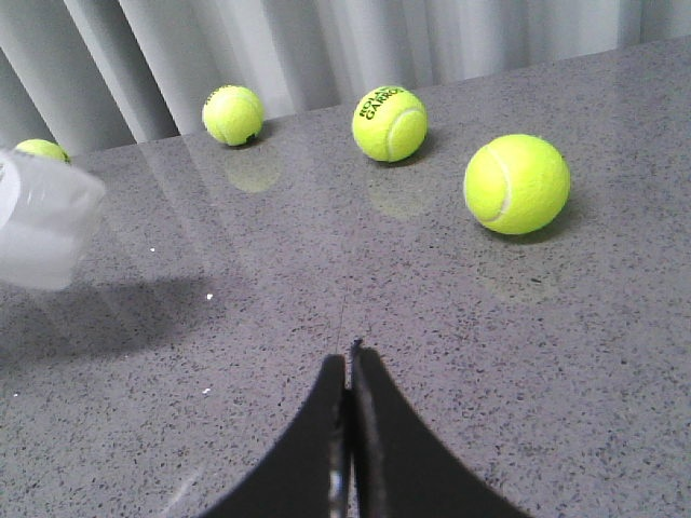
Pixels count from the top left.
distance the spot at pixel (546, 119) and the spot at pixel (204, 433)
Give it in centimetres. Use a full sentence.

The 3D distance between the spot at pixel (546, 119) and the spot at pixel (204, 433) comes to 38.8 cm.

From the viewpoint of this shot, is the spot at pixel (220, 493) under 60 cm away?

Yes

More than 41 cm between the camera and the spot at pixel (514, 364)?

No

